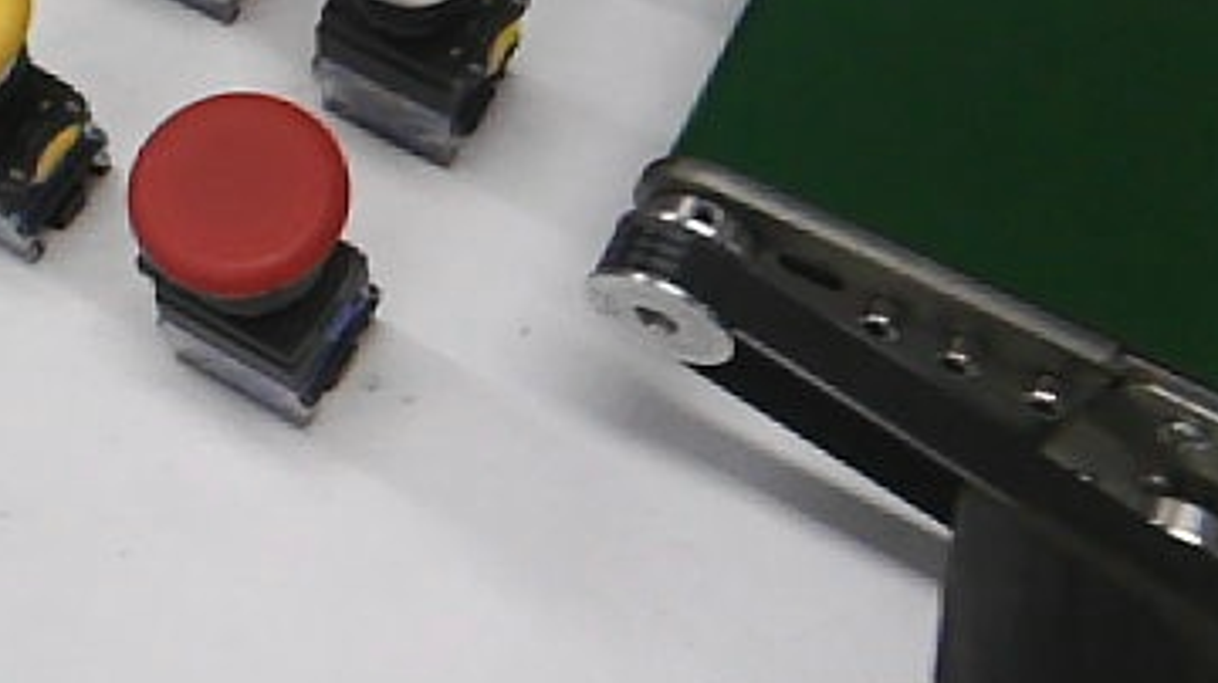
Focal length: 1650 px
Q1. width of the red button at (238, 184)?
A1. About 3.7 centimetres, judging by the image.

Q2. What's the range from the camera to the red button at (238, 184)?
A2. The camera is 28.2 centimetres from the red button at (238, 184).

